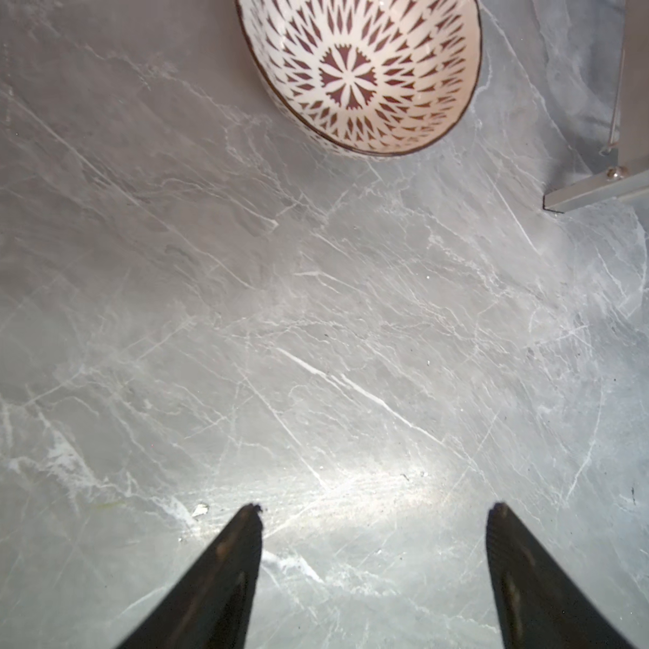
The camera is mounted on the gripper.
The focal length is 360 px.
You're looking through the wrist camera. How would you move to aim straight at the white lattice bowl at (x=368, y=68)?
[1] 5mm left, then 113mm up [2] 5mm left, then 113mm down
1
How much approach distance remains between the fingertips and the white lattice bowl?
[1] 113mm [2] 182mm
2
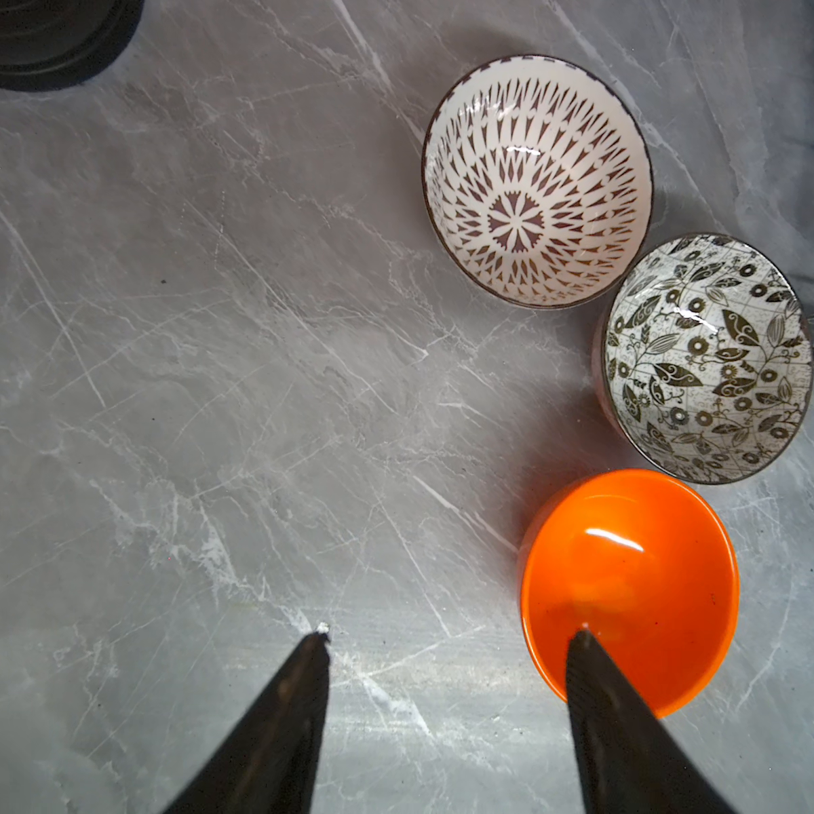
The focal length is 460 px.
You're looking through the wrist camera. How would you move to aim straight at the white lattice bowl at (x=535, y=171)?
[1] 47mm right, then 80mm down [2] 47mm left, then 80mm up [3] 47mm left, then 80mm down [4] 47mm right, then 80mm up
4
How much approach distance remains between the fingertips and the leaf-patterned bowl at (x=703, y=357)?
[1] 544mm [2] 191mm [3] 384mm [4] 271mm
2
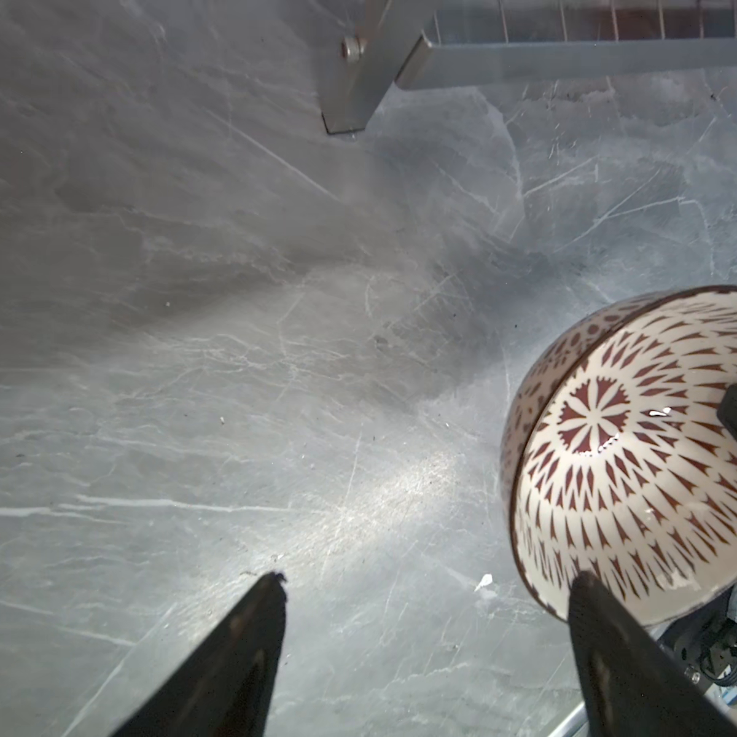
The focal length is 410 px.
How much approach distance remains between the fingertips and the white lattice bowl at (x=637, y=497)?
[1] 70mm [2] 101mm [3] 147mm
1
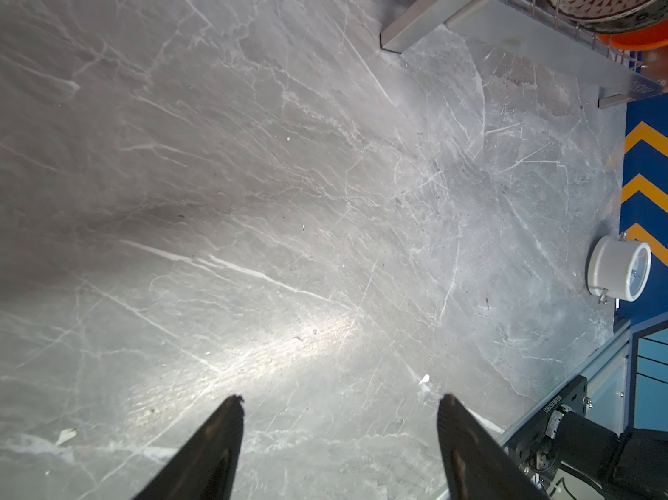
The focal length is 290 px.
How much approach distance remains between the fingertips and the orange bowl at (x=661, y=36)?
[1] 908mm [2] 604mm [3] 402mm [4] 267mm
4
